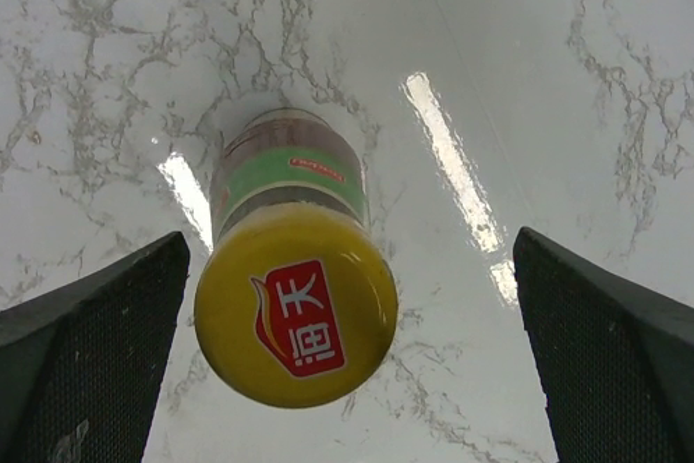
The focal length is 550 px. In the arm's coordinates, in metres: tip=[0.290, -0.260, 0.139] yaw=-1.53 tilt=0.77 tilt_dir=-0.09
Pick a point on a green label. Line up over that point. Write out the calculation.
Green label: pixel (284, 166)
Spot straight below the gripper: (347, 240)
Error right in the image ~ -0.016 m
Error up in the image ~ 0.023 m
Image right, in the arm's axes = (cos(yaw), sin(yaw)) = (cos(-1.53), sin(-1.53)) = (0.041, -0.999)
Image up, in the arm's axes = (-sin(yaw), cos(yaw)) = (0.999, 0.041)
Move = error right * image right + error up * image up = -0.016 * (0.041, -0.999) + 0.023 * (0.999, 0.041) = (0.022, 0.017) m
Goal = tip + move = (0.290, -0.260) + (0.022, 0.017) = (0.312, -0.243) m
Distance to move = sqrt(0.022**2 + 0.017**2) = 0.028 m
Already lined up (within 0.02 m)? 0.028 >= 0.02, so no
